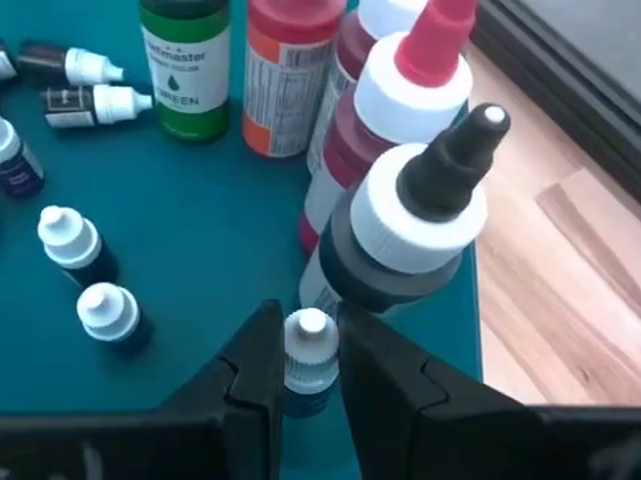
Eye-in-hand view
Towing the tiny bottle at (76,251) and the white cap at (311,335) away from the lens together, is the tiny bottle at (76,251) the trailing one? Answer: no
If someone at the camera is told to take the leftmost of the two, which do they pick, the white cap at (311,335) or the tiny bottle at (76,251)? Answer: the tiny bottle
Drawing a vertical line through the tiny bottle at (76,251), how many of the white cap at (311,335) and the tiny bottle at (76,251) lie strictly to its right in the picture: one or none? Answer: one
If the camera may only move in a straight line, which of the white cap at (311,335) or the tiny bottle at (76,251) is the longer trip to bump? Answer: the tiny bottle
